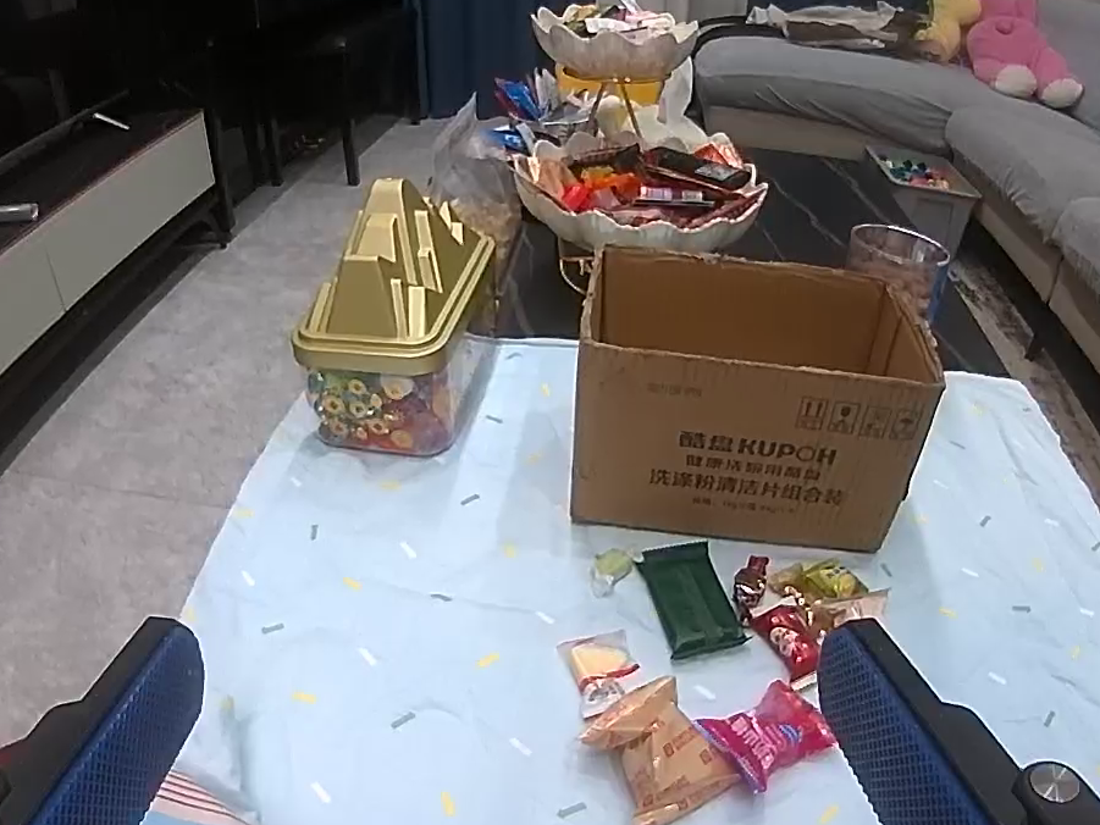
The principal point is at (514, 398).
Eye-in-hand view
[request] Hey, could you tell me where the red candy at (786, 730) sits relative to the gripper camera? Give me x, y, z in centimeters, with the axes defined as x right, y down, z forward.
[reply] (15.0, 17.4, 36.2)
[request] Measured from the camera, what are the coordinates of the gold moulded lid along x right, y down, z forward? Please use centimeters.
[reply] (-8.4, -7.5, 53.3)
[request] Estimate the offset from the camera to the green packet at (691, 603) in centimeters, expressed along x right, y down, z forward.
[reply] (11.5, 12.3, 45.7)
